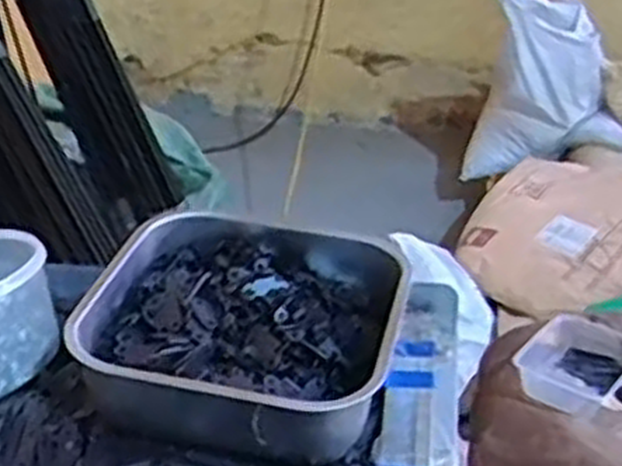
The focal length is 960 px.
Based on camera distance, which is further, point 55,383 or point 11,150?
point 11,150

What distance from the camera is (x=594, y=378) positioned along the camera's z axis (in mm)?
1063

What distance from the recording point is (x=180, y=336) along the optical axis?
553mm

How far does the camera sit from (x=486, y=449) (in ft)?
3.289

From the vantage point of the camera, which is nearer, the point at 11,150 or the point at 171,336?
the point at 171,336

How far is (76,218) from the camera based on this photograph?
5.416ft

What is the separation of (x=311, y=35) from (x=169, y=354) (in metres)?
2.485

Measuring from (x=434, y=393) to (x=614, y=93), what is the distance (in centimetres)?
195.5

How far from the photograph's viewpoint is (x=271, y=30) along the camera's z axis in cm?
293.0

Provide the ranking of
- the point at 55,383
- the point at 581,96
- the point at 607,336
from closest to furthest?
the point at 55,383 → the point at 607,336 → the point at 581,96

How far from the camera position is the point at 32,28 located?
1.842 m

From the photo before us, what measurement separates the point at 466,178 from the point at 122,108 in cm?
98.7

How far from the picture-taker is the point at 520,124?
2361mm

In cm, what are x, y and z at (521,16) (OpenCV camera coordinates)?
(49.3, -50.6, 226.5)

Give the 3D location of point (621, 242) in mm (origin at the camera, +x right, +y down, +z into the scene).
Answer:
(619, 18, 1901)

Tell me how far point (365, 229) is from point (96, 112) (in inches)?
50.53

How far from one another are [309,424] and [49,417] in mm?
156

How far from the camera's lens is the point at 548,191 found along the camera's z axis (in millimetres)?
2109

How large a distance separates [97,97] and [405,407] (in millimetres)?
1398

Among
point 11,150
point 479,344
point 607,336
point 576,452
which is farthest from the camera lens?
point 479,344

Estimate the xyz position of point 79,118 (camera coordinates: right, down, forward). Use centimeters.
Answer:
(-44.6, -21.9, 187.2)

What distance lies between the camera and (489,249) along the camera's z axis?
2.002 metres
